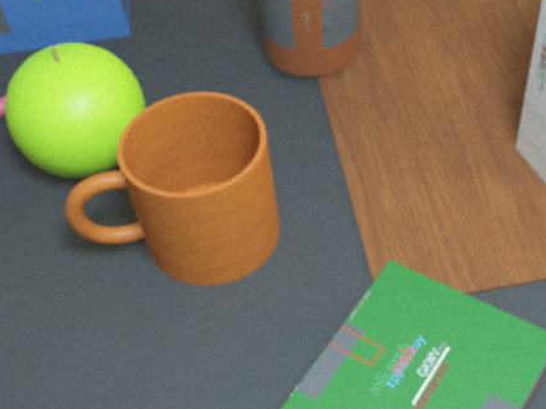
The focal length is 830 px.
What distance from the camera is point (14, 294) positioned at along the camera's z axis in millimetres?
490

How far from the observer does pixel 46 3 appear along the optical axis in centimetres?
61.6

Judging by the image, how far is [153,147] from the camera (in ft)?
1.60

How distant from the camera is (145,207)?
0.44 meters

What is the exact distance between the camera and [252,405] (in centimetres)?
42.5

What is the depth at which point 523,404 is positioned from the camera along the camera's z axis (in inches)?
14.51

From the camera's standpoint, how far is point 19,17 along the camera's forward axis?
24.50 inches
